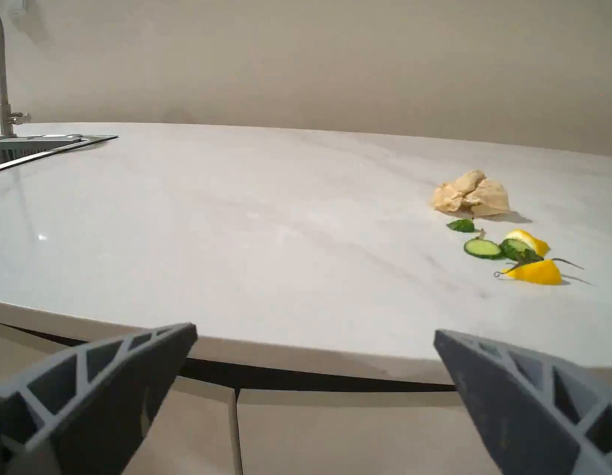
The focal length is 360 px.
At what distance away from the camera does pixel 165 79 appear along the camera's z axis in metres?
1.050

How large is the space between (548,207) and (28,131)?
43.74 inches

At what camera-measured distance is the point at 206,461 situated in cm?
17.1

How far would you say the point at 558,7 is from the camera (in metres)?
0.919

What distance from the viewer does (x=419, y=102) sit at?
3.457ft

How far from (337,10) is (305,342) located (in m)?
1.056

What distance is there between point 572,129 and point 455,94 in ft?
1.394

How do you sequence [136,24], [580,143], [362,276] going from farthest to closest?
[580,143]
[136,24]
[362,276]

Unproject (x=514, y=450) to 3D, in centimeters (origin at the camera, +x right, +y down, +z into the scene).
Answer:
(4.5, 4.6, 7.0)

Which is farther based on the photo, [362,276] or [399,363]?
[362,276]

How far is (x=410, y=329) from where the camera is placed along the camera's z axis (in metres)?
0.174

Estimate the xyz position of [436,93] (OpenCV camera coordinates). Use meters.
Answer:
(0.390, -0.429, 1.041)

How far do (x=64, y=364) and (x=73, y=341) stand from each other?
0.410 feet

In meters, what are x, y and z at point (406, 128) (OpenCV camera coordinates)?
(0.309, -0.333, 1.086)

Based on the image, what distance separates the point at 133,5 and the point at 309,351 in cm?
119.9

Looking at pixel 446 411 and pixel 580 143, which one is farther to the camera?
pixel 580 143

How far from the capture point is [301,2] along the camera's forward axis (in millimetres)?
956

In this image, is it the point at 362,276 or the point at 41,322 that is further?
the point at 362,276

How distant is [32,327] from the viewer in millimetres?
175

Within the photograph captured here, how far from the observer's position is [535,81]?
1012 mm

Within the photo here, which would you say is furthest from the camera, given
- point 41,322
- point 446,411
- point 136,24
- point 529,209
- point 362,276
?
point 136,24

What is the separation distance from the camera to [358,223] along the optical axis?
30.8 cm

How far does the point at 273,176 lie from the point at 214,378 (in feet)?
1.040
